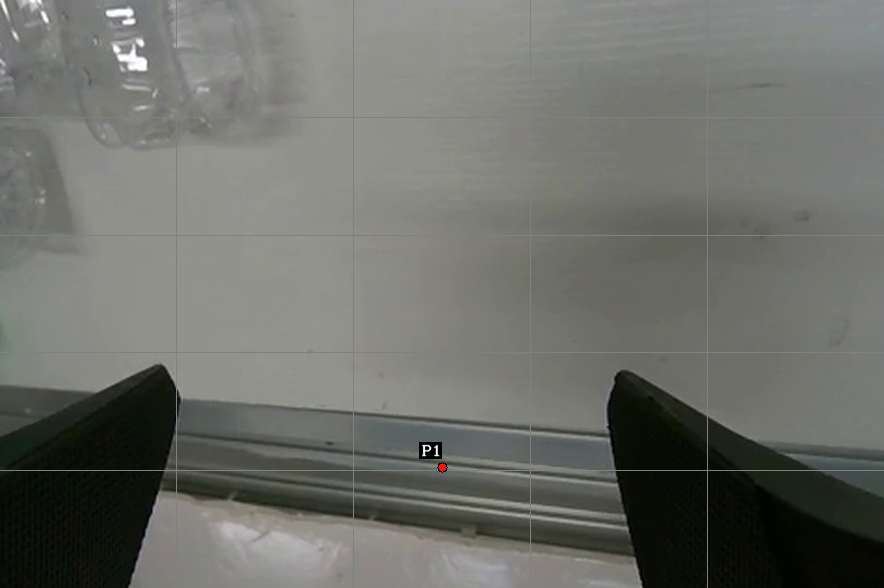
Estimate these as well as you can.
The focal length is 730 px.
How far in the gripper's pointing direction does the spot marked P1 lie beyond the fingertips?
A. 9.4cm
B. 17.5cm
A
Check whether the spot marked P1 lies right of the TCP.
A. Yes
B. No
A
